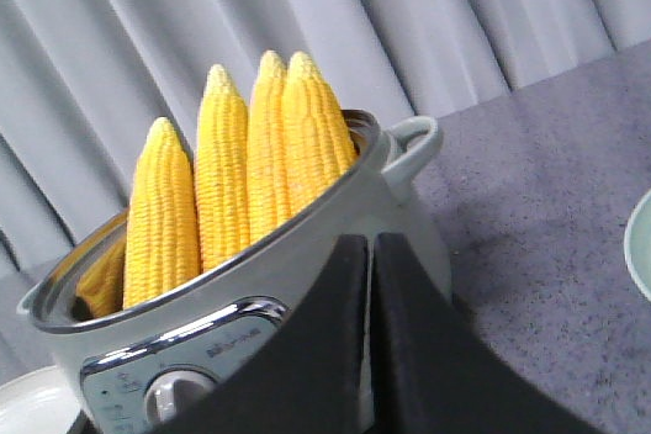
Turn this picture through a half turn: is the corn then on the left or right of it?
Right.
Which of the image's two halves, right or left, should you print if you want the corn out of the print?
Right.
